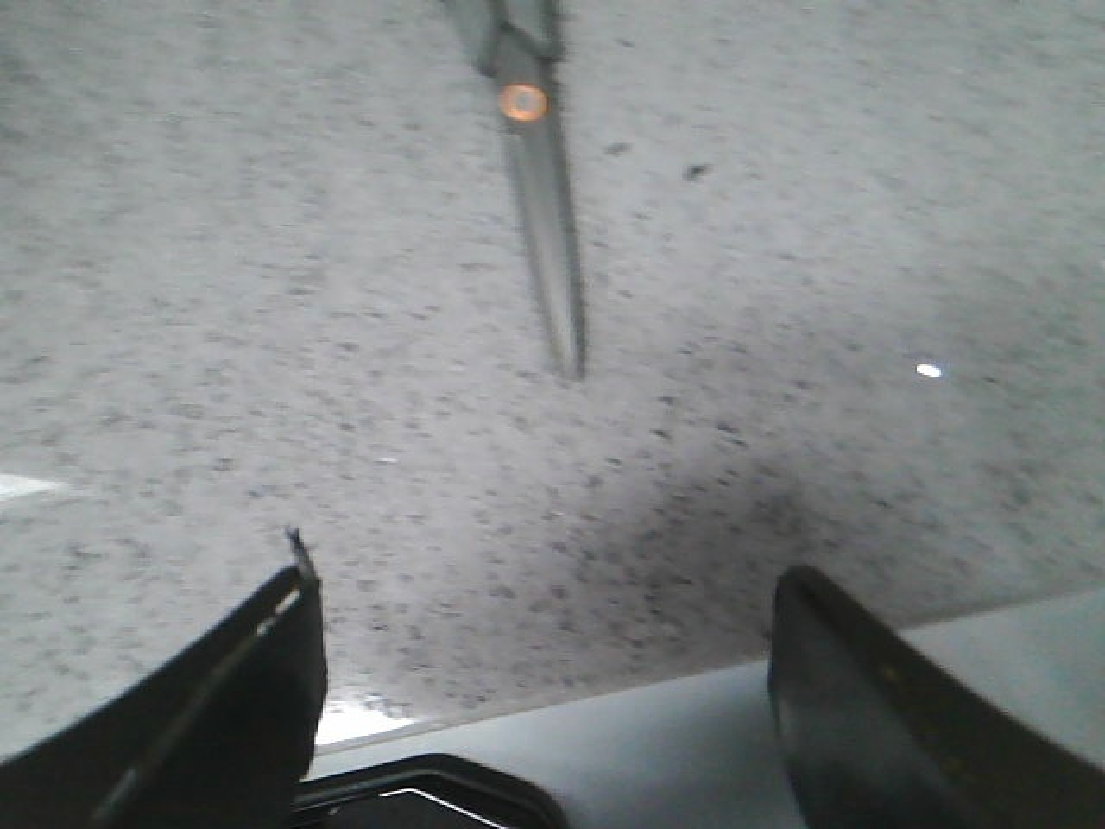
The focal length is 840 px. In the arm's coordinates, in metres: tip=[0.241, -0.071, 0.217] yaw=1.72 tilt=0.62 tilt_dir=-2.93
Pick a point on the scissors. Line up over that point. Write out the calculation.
Scissors: pixel (511, 44)
Going straight down, the gripper lands at: (581, 621)
Gap right in the image: about -0.014 m
Gap up in the image: about 0.165 m
Image right, in the arm's axes = (cos(yaw), sin(yaw)) = (cos(1.72), sin(1.72)) = (-0.149, 0.989)
Image up, in the arm's axes = (-sin(yaw), cos(yaw)) = (-0.989, -0.149)
Move = gap right * image right + gap up * image up = -0.014 * (-0.149, 0.989) + 0.165 * (-0.989, -0.149) = (-0.161, -0.038) m
New position = tip + move = (0.241, -0.071) + (-0.161, -0.038) = (0.080, -0.109) m
Distance to move = sqrt((-0.161)^2 + (-0.038)^2) = 0.165 m
Lined up before moving (within 0.02 m)? 0.165 >= 0.02, so no
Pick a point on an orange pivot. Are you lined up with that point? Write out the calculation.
Orange pivot: pixel (524, 102)
Going straight down, the gripper lands at: (581, 621)
Gap right in the image: about -0.011 m
Gap up in the image: about 0.145 m
Image right, in the arm's axes = (cos(yaw), sin(yaw)) = (cos(1.72), sin(1.72)) = (-0.149, 0.989)
Image up, in the arm's axes = (-sin(yaw), cos(yaw)) = (-0.989, -0.149)
Move = gap right * image right + gap up * image up = -0.011 * (-0.149, 0.989) + 0.145 * (-0.989, -0.149) = (-0.142, -0.032) m
New position = tip + move = (0.241, -0.071) + (-0.142, -0.032) = (0.099, -0.103) m
Distance to move = sqrt((-0.142)^2 + (-0.032)^2) = 0.146 m
Lined up (within 0.02 m)? 0.146 >= 0.02, so no
